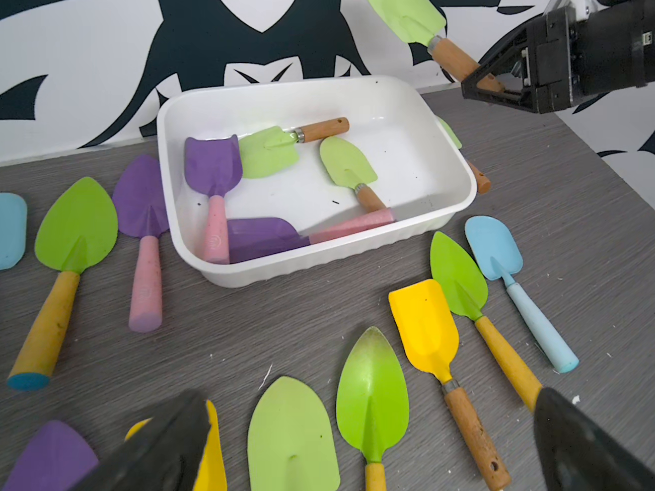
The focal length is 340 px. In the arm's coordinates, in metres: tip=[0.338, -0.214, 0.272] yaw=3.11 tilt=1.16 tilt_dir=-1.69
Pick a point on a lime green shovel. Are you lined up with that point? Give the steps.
Lime green shovel: pixel (371, 396)
Going straight down, the gripper lands at: (308, 478)
Error right in the picture ≈ 0.056 m
Error up in the picture ≈ 0.063 m
Picture right, in the arm's axes = (cos(yaw), sin(yaw)) = (cos(3.11), sin(3.11)) = (-1.000, 0.032)
Picture up, in the arm's axes = (-sin(yaw), cos(yaw)) = (-0.032, -1.000)
Move = error right * picture right + error up * picture up = 0.056 * (-1.000, 0.032) + 0.063 * (-0.032, -1.000) = (-0.058, -0.061) m
New position = tip + move = (0.338, -0.214) + (-0.058, -0.061) = (0.280, -0.275) m
Length of the move = sqrt((-0.058)^2 + (-0.061)^2) = 0.084 m
Lined up (within 0.02 m)? 0.084 >= 0.02, so no
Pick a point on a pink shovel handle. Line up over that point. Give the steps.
Pink shovel handle: pixel (146, 288)
Going straight down, the gripper lands at: (308, 478)
Error right in the picture ≈ -0.166 m
Error up in the picture ≈ 0.133 m
Picture right, in the arm's axes = (cos(yaw), sin(yaw)) = (cos(3.11), sin(3.11)) = (-1.000, 0.032)
Picture up, in the arm's axes = (-sin(yaw), cos(yaw)) = (-0.032, -1.000)
Move = error right * picture right + error up * picture up = -0.166 * (-1.000, 0.032) + 0.133 * (-0.032, -1.000) = (0.162, -0.138) m
New position = tip + move = (0.338, -0.214) + (0.162, -0.138) = (0.500, -0.352) m
Length of the move = sqrt(0.162^2 + (-0.138)^2) = 0.213 m
Lined up before moving (within 0.02 m)? 0.213 >= 0.02, so no
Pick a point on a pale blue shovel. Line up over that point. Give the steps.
Pale blue shovel: pixel (499, 257)
Going straight down, the gripper lands at: (308, 478)
Error right in the picture ≈ 0.235 m
Error up in the picture ≈ 0.231 m
Picture right, in the arm's axes = (cos(yaw), sin(yaw)) = (cos(3.11), sin(3.11)) = (-1.000, 0.032)
Picture up, in the arm's axes = (-sin(yaw), cos(yaw)) = (-0.032, -1.000)
Move = error right * picture right + error up * picture up = 0.235 * (-1.000, 0.032) + 0.231 * (-0.032, -1.000) = (-0.242, -0.223) m
New position = tip + move = (0.338, -0.214) + (-0.242, -0.223) = (0.096, -0.437) m
Length of the move = sqrt((-0.242)^2 + (-0.223)^2) = 0.329 m
Lined up before moving (within 0.02 m)? 0.329 >= 0.02, so no
